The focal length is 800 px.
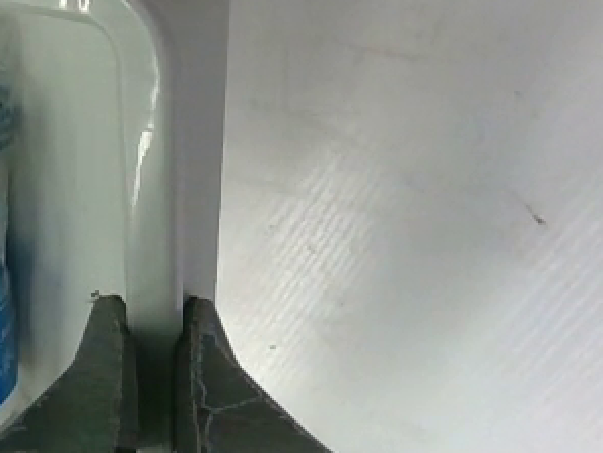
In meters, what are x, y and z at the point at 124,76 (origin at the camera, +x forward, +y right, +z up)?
(0.105, -0.024, 0.020)

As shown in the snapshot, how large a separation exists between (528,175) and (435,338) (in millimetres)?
69

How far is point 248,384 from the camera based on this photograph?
10.0 cm

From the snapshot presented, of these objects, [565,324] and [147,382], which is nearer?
[147,382]

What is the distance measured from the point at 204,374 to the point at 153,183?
0.092 ft

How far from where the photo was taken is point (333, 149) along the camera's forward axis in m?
0.285

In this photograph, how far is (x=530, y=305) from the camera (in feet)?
0.970

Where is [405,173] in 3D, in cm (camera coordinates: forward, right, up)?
(28.5, 3.5, 1.8)

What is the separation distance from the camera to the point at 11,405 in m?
0.176

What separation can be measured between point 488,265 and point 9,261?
0.177m

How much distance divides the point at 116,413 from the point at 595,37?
0.220m

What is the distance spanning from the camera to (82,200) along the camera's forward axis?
0.512 feet

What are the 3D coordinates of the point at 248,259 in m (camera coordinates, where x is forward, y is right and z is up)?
(0.305, -0.021, -0.012)

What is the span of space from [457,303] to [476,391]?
0.037 metres

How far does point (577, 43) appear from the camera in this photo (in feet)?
0.860

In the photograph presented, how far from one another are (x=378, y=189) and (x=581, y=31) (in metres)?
0.081

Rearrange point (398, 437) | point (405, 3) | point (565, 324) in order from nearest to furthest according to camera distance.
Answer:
point (405, 3) < point (565, 324) < point (398, 437)

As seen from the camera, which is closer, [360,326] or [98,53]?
[98,53]

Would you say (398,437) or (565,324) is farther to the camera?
(398,437)

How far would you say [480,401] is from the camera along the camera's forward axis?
31.2 cm

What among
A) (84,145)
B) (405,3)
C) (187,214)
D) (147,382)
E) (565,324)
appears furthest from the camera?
(565,324)

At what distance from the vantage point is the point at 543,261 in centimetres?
28.9

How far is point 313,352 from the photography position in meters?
0.315
